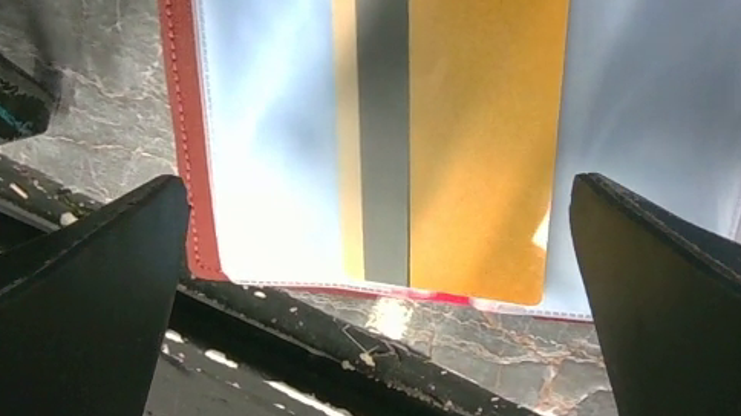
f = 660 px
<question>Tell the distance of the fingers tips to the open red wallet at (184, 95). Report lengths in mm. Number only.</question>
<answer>65</answer>
